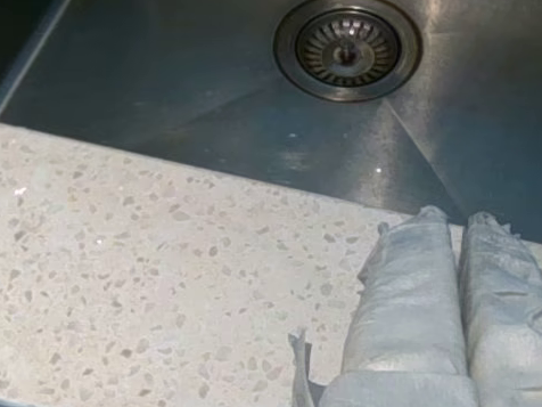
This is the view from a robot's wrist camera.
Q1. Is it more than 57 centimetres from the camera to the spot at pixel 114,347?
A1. no

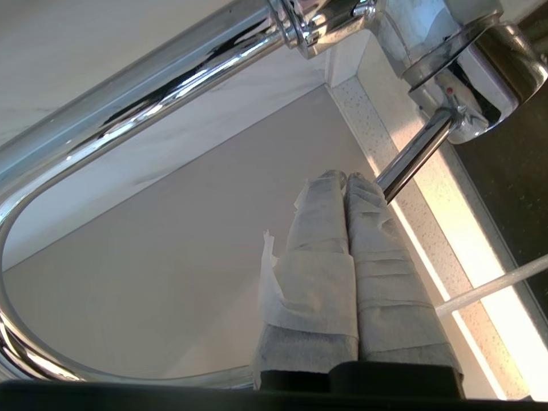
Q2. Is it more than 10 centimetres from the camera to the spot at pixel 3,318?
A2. yes

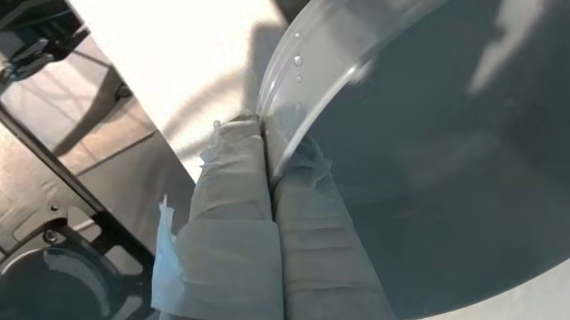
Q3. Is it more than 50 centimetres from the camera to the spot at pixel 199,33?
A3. no

